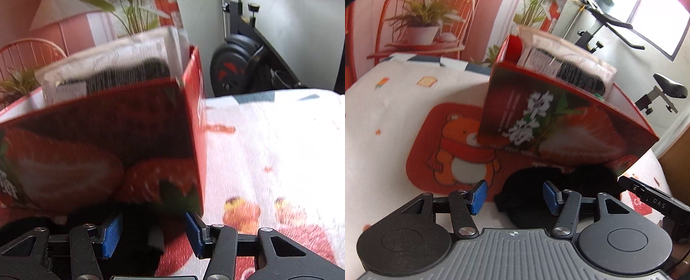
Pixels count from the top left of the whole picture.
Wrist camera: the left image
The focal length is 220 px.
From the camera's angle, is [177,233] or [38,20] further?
[38,20]

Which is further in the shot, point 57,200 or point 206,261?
point 57,200

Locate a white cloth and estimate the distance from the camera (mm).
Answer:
(297,149), 263 mm

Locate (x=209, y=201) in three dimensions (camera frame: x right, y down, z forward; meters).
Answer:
(0.039, 0.062, 0.217)

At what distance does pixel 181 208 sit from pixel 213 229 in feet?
0.314

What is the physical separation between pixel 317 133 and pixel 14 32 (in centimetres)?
95.6

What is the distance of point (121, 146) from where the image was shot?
0.168 meters

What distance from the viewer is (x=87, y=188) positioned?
0.657 ft

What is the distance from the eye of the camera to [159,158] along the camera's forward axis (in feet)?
0.555

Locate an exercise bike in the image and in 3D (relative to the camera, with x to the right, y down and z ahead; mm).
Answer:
(252, 66), at (365, -338, 921)

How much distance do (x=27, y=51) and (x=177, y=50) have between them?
2.253ft

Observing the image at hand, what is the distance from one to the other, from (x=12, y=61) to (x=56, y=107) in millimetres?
762

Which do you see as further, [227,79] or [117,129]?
[227,79]

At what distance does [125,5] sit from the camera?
0.756 metres

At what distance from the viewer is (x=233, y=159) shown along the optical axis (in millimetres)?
272

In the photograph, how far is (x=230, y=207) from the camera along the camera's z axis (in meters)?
0.204

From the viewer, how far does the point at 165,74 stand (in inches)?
12.41

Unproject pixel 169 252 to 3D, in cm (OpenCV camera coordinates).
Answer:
(-0.2, 9.5, 17.1)

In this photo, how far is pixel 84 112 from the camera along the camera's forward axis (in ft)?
0.516
